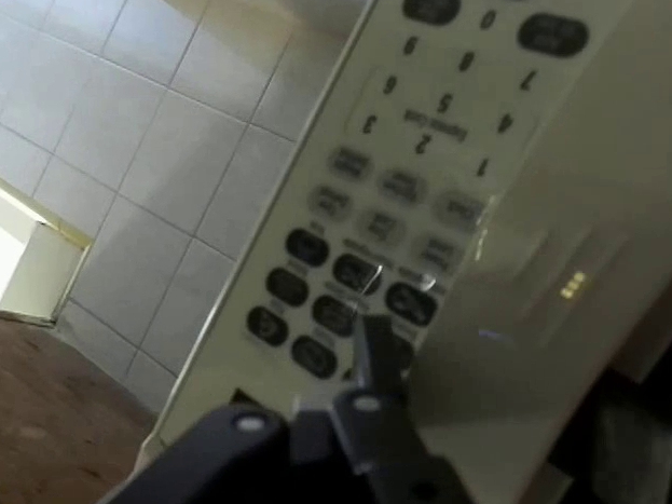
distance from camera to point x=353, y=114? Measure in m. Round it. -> 0.22 m
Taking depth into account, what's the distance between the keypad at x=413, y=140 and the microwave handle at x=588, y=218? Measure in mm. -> 65 mm
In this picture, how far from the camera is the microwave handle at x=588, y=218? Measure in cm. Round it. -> 15 cm
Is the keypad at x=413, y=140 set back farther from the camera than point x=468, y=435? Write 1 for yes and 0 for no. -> 1
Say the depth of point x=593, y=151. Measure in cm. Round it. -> 15 cm
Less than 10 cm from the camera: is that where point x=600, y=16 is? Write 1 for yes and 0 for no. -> 0
